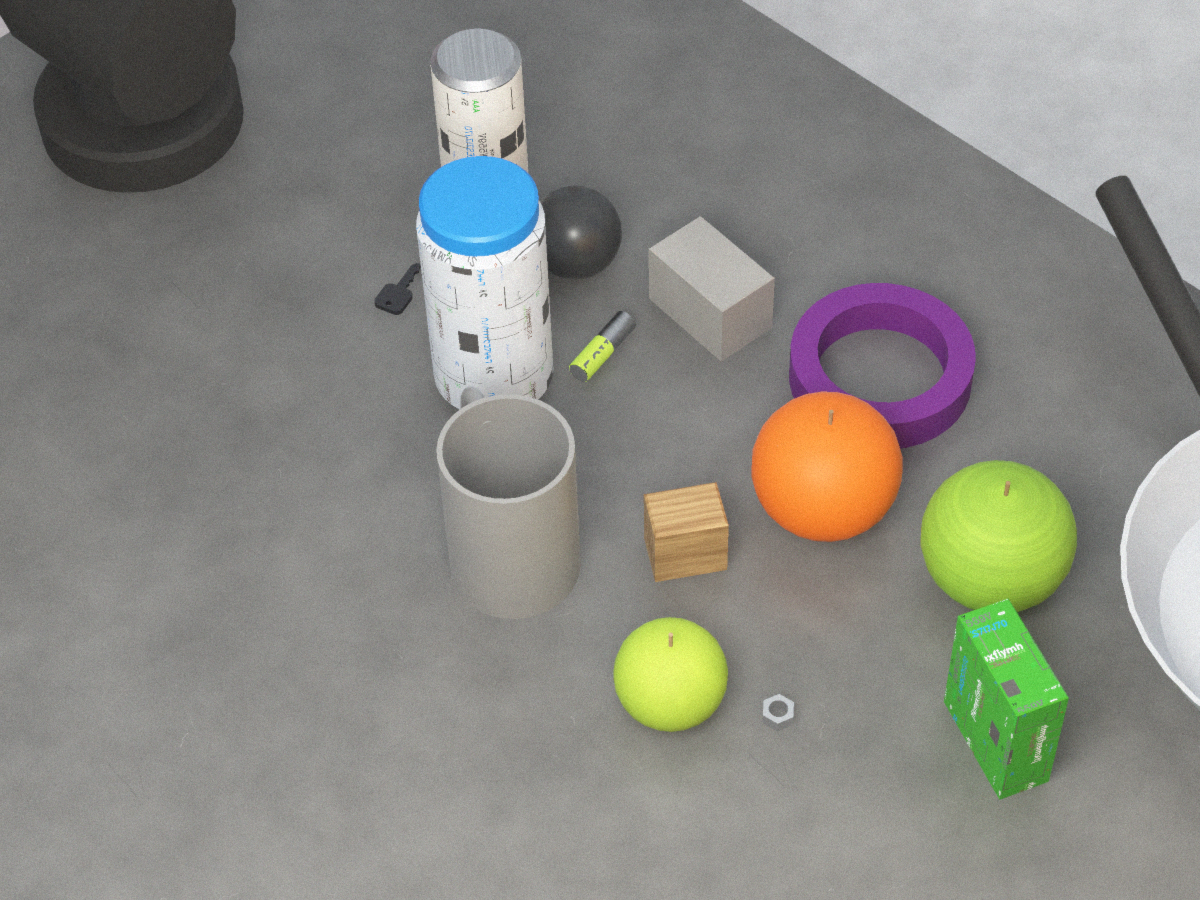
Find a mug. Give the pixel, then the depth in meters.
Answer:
(510, 535), 1.293 meters

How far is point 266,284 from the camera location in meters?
1.510

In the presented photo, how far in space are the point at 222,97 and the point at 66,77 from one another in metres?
0.104

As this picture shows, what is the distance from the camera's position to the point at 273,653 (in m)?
1.344

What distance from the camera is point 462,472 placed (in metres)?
1.342

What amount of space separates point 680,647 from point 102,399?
1.327 ft

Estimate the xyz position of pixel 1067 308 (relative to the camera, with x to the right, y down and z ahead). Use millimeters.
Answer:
(282, -85, 1484)

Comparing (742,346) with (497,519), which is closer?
(497,519)

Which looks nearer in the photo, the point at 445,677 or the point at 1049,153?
the point at 445,677

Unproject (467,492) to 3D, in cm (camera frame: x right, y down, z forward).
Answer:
(-6.9, 2.2, 127.5)

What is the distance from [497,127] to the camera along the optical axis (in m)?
1.450

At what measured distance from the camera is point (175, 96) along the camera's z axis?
1522 mm

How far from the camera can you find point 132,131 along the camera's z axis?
1.545 metres

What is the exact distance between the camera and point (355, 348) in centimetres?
147.7

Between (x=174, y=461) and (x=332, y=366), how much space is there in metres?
0.112

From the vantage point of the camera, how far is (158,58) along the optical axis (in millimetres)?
1491

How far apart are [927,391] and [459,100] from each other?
0.319 metres

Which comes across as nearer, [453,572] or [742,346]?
[453,572]
